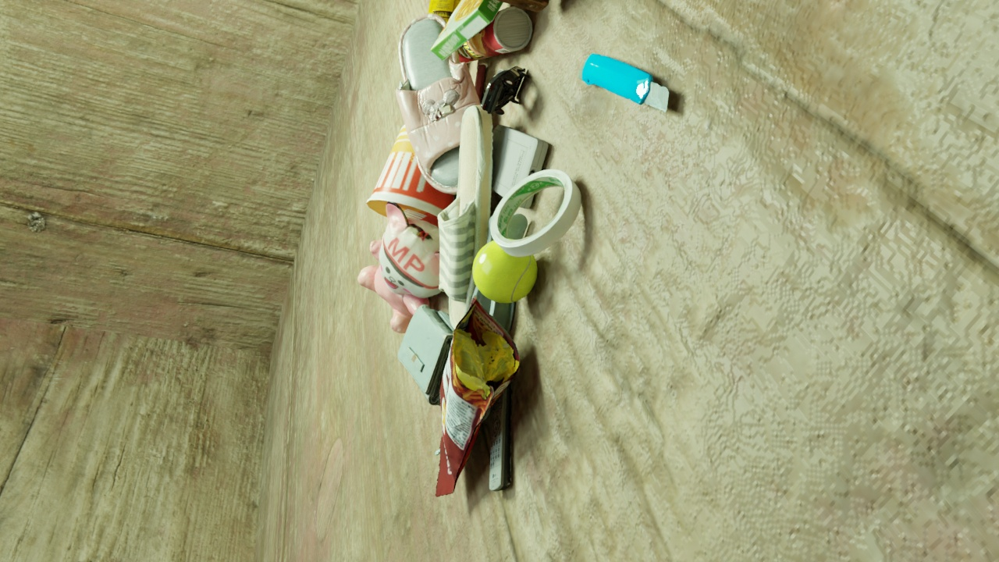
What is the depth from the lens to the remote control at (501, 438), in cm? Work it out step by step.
Edges: (502, 393), (501, 490)
True span parallel to the image plane ≈ 9.9 cm
Apparent span = √((502 - 501)² + (490 - 393)²) = 97 px
Focal length ≈ 720 px
Distance = focal length × true span / apparent span = 720 × 9.9 / 97 = 73.5 cm
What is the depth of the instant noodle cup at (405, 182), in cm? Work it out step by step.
Edges: (405, 127), (368, 206)
True span parallel to the image plane ≈ 12.6 cm
Apparent span = √((405 - 368)² + (206 - 127)²) = 87 px
Distance = focal length × true span / apparent span = 720 × 12.6 / 87 = 104.3 cm
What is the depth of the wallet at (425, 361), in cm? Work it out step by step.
Edges: (445, 313), (429, 402)
True span parallel to the image plane ≈ 11.8 cm
Apparent span = √((445 - 429)² + (402 - 313)²) = 90 px
Distance = focal length × true span / apparent span = 720 × 11.8 / 90 = 94.4 cm
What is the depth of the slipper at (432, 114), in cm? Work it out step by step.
Edges: (406, 27), (455, 193)
True span parallel to the image plane ≈ 23.1 cm
Apparent span = √((455 - 406)² + (193 - 27)²) = 173 px
Distance = focal length × true span / apparent span = 720 × 23.1 / 173 = 96.1 cm
